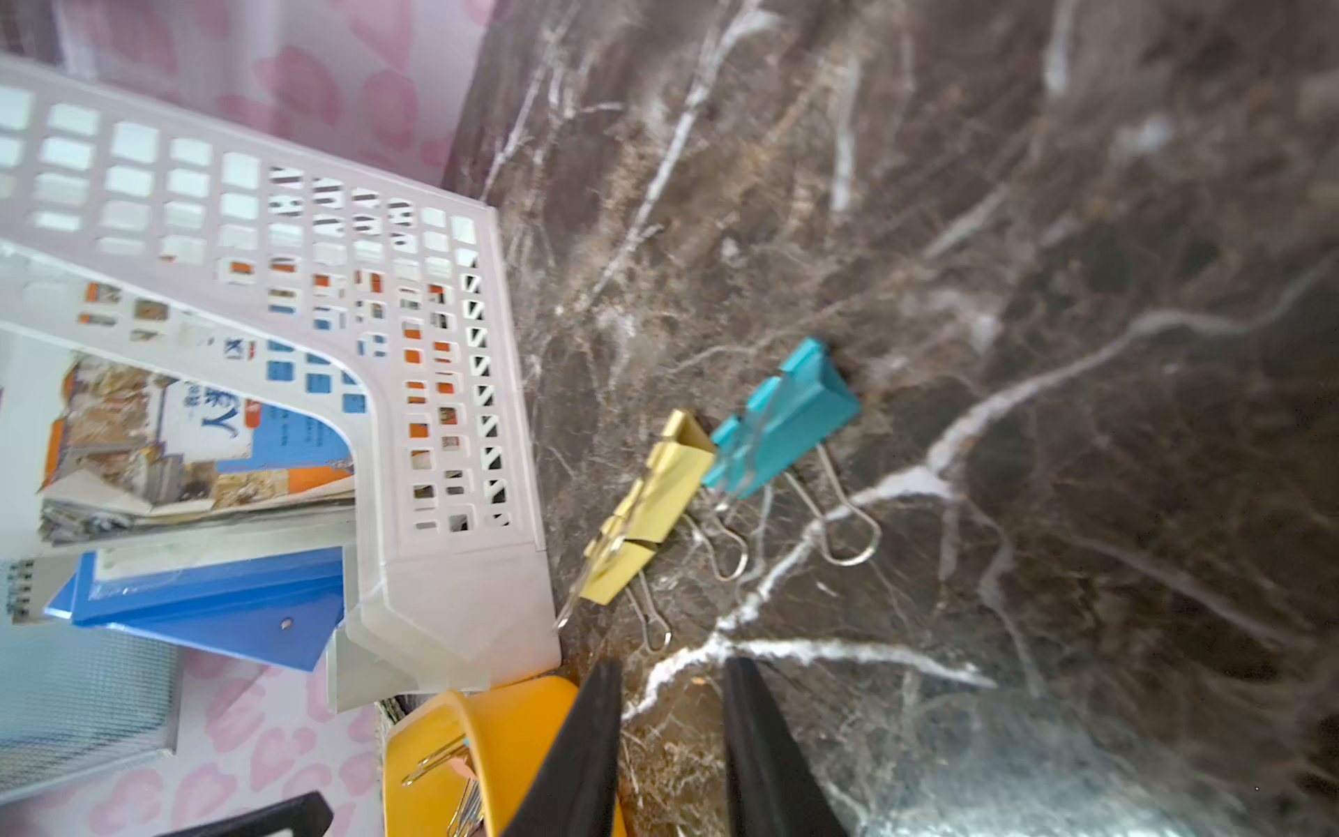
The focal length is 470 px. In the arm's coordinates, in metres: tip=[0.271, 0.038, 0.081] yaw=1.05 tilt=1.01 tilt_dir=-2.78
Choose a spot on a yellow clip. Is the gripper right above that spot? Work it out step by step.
Yellow clip: pixel (648, 513)
Going straight down, the gripper lands at: (854, 618)
Offset right in the picture ≈ -0.077 m
Offset up in the picture ≈ 0.025 m
Picture right, in the arm's axes = (cos(yaw), sin(yaw)) = (cos(1.05), sin(1.05)) = (0.498, 0.867)
Picture up, in the arm's axes = (-sin(yaw), cos(yaw)) = (-0.867, 0.498)
Move = offset right · picture right + offset up · picture up = -0.077 · (0.498, 0.867) + 0.025 · (-0.867, 0.498) = (-0.060, -0.054) m
Target = tip + move = (0.271, 0.038) + (-0.060, -0.054) = (0.211, -0.016) m
Distance to move = √((-0.060)² + (-0.054)²) = 0.081 m
Lined up (within 0.02 m)? 0.081 ≥ 0.02, so no
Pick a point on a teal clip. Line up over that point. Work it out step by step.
Teal clip: pixel (802, 405)
Going straight down, the gripper lands at: (854, 618)
Offset right in the picture ≈ -0.001 m
Offset up in the picture ≈ 0.058 m
Picture right, in the arm's axes = (cos(yaw), sin(yaw)) = (cos(1.05), sin(1.05)) = (0.498, 0.867)
Picture up, in the arm's axes = (-sin(yaw), cos(yaw)) = (-0.867, 0.498)
Move = offset right · picture right + offset up · picture up = -0.001 · (0.498, 0.867) + 0.058 · (-0.867, 0.498) = (-0.051, 0.028) m
Target = tip + move = (0.271, 0.038) + (-0.051, 0.028) = (0.220, 0.066) m
Distance to move = √((-0.051)² + 0.028²) = 0.058 m
Lined up before moving (within 0.02 m)? 0.058 ≥ 0.02, so no
